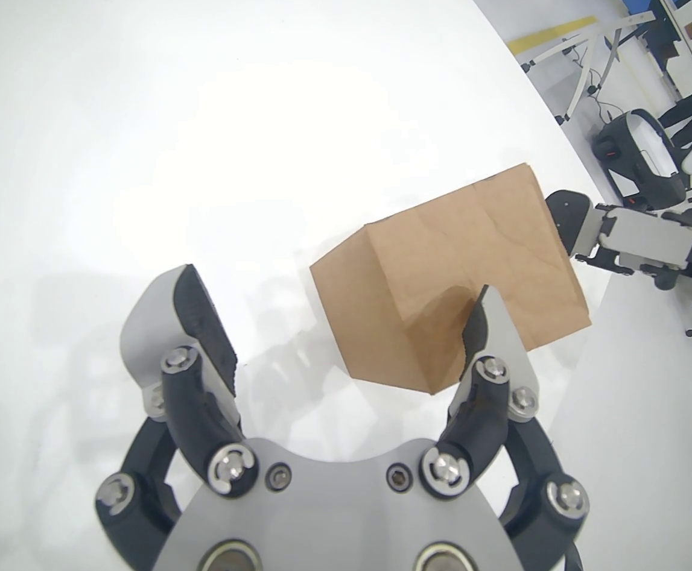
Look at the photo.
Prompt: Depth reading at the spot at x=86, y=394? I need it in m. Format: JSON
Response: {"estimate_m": 0.132}

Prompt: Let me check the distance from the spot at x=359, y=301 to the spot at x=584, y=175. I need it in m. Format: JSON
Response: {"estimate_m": 0.463}

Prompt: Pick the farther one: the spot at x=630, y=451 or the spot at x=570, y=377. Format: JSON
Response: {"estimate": "spot at x=630, y=451"}

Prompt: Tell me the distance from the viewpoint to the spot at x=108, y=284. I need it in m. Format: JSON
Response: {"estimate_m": 0.144}

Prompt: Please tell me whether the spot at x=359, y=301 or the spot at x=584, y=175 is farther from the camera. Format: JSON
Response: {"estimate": "spot at x=584, y=175"}

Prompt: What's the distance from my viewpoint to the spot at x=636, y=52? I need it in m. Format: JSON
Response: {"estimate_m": 2.898}

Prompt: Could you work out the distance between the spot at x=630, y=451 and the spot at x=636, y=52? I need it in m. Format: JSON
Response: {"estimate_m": 4.331}

